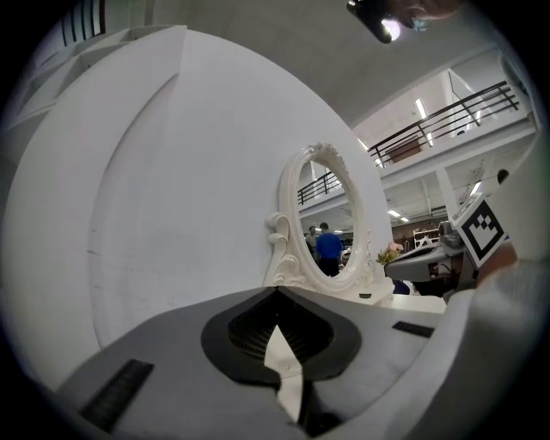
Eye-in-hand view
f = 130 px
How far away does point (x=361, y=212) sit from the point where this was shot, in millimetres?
The camera is 675 mm from point (x=361, y=212).
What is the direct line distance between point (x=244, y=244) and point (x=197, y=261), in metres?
approx 0.139 m
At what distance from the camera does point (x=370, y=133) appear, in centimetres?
Depth: 347.7 cm.
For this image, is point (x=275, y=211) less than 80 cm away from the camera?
yes
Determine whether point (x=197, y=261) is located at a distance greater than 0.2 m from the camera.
yes
